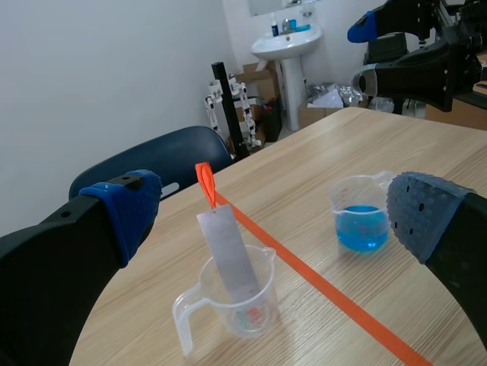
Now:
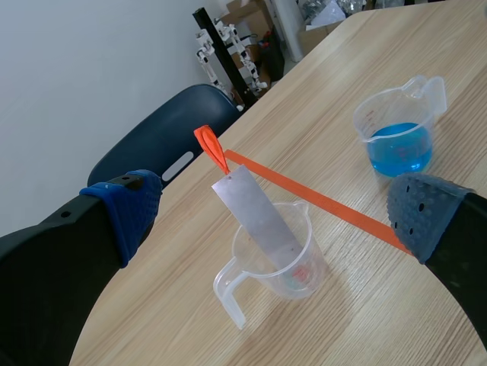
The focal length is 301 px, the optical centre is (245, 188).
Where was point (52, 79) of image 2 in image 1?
[67, 83]
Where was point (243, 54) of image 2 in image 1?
[246, 111]
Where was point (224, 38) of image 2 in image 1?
[233, 92]
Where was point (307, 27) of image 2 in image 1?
[309, 105]
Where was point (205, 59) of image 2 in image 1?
[211, 105]
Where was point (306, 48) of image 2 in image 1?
[303, 122]
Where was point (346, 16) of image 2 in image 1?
[344, 106]
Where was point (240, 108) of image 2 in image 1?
[232, 157]
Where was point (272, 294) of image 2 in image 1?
[222, 330]
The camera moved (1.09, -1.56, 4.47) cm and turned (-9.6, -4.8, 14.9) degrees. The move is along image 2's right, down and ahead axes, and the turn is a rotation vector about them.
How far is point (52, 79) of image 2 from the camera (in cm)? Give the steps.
In image 1: (67, 83)
Lens distortion: small
With the camera's turn undone = (67, 83) rotated by (9.6, 4.8, -14.9) degrees = (63, 78)
Shift in x = 63 - 52 = 11 px
Pixels from centre = 63 - 245 = -182 px
Depth = (focal length * move right - pixels from centre * move ahead) / shift = (301 * 1.09 - (-182) * 4.47) / 11 = (328.09 - (-813.54)) / 11 = 1141.63 / 11 = 103.8 cm
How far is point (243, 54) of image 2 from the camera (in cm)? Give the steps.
In image 1: (246, 111)
Lens distortion: small
With the camera's turn undone = (246, 111) rotated by (9.6, 4.8, -14.9) degrees = (244, 54)
Shift in x = 244 - 243 = 1 px, too small to triangulate
Depth by eye ≈ 195.0 cm
